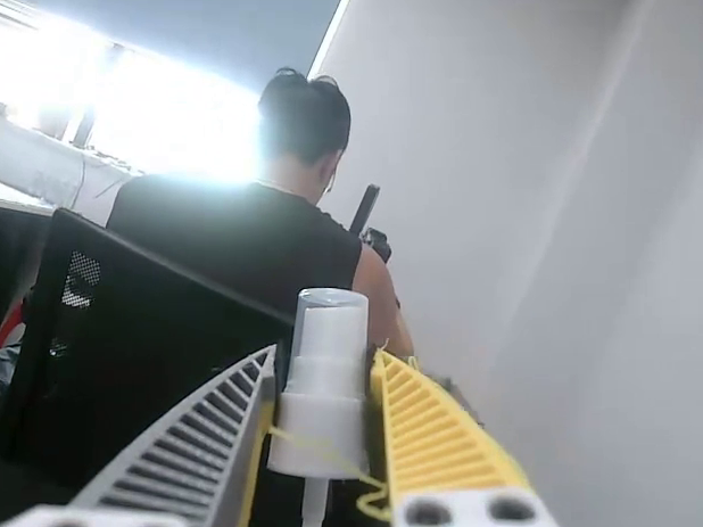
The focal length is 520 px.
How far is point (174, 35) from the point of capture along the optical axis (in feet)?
6.661

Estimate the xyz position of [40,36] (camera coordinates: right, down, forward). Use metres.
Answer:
(-1.279, -0.931, 2.085)

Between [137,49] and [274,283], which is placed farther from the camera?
[137,49]

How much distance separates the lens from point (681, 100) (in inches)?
60.33

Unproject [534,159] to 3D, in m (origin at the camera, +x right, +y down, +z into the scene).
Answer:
(0.641, -0.364, 1.838)

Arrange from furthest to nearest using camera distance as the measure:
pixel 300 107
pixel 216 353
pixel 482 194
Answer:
pixel 482 194, pixel 300 107, pixel 216 353

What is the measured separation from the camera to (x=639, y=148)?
1.588 meters

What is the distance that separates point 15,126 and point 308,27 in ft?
3.968

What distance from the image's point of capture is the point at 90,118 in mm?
2050

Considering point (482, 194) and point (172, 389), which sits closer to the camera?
point (172, 389)

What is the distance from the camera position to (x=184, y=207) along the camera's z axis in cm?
72.3

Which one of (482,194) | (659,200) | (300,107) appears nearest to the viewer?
(300,107)

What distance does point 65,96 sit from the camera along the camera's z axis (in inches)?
80.98

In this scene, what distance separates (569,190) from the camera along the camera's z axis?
5.927 ft

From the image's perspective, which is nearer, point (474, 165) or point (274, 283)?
point (274, 283)

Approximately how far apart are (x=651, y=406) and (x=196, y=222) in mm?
1065

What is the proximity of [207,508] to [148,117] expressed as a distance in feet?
7.236

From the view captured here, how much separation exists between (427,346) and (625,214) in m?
0.747

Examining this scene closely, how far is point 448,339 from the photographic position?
5.980ft

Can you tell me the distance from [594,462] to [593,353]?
28.7cm

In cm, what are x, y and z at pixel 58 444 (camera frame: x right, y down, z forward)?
(-34.0, 21.0, 59.5)

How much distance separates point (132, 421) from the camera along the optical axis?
590 mm

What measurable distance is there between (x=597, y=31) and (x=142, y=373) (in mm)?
1926
